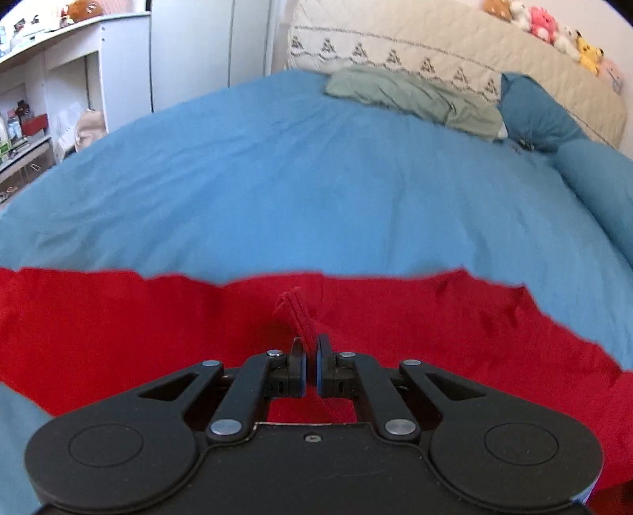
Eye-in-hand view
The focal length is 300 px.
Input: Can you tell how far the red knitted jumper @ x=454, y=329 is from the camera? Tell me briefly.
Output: The red knitted jumper @ x=454, y=329 sits about 8.9 inches away.
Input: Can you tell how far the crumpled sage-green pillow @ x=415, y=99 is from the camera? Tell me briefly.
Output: The crumpled sage-green pillow @ x=415, y=99 sits about 31.5 inches away.
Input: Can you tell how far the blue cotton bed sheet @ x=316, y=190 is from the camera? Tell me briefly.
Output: The blue cotton bed sheet @ x=316, y=190 sits about 14.2 inches away.
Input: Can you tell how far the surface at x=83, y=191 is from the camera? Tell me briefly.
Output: The surface at x=83, y=191 sits about 11.6 inches away.
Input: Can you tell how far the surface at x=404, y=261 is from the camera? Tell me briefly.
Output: The surface at x=404, y=261 sits about 11.2 inches away.
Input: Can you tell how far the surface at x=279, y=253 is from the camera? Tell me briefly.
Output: The surface at x=279, y=253 sits about 10.6 inches away.
